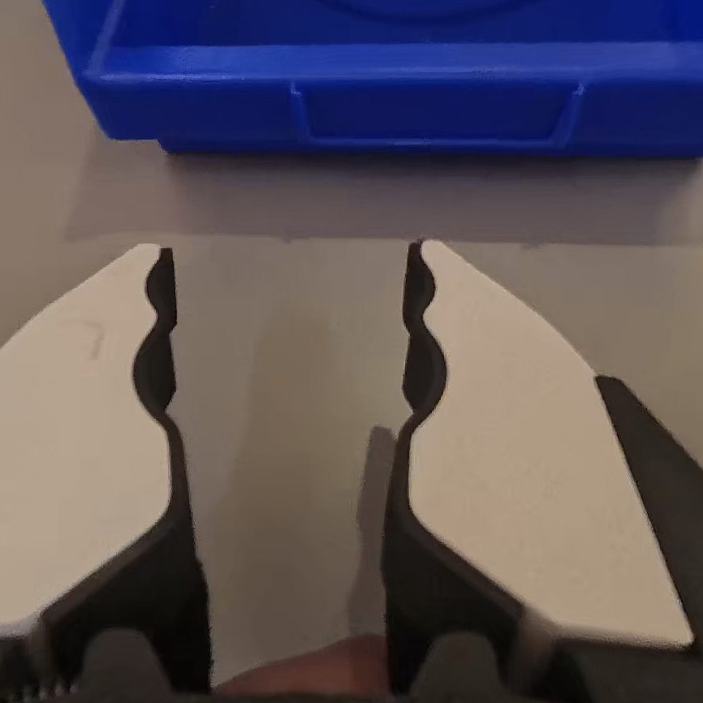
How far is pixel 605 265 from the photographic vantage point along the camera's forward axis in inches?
8.14

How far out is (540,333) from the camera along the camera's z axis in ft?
0.339

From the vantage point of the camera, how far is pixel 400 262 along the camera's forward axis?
0.684 feet

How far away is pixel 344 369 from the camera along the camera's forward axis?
19.3cm

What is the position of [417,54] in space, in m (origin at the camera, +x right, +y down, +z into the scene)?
(0.018, -0.083, 0.176)

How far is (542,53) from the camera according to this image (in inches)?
6.86

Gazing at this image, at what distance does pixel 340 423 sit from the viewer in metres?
0.185

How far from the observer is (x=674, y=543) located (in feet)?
0.244

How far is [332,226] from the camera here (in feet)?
0.705

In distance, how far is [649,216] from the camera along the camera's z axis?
215 millimetres
